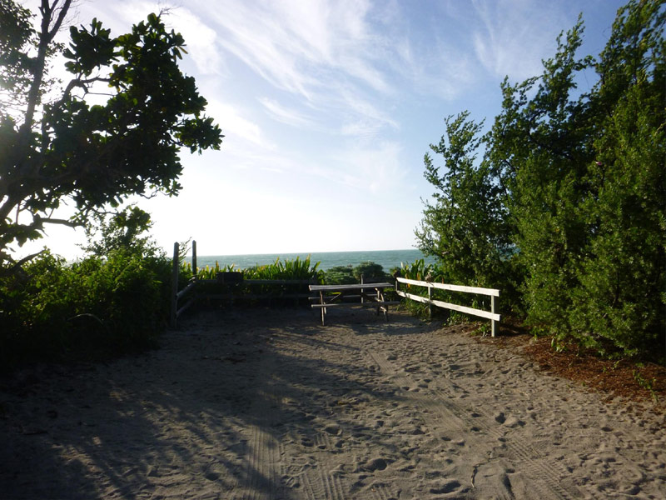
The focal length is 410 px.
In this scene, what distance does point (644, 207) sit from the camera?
16.8ft

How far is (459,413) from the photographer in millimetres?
4477

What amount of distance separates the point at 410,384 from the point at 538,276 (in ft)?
9.95

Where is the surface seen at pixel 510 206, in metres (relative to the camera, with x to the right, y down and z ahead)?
(3.52, -0.87, 8.07)

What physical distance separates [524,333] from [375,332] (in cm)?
312

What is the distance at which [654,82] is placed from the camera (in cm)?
741

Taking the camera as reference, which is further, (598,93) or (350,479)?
(598,93)

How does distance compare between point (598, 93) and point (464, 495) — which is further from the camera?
point (598, 93)

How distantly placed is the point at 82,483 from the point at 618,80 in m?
11.1

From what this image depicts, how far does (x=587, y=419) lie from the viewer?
166 inches

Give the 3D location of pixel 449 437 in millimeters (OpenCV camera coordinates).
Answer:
(1111, 1776, 3869)

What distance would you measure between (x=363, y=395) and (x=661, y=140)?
485 centimetres

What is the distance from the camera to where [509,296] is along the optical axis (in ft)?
28.3

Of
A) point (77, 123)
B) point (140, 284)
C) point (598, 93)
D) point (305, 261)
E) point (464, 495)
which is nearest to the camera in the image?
point (464, 495)

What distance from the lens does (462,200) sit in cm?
933

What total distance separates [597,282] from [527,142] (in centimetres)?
493

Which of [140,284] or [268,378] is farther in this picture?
[140,284]

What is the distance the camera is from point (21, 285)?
5.99 metres

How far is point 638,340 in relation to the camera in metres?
5.12

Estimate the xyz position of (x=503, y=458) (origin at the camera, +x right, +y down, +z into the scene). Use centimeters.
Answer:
(143, 176, 343)

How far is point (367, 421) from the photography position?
14.0ft

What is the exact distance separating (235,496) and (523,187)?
22.9 feet

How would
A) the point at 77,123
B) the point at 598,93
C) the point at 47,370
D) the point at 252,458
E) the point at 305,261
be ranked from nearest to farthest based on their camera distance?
1. the point at 252,458
2. the point at 77,123
3. the point at 47,370
4. the point at 598,93
5. the point at 305,261
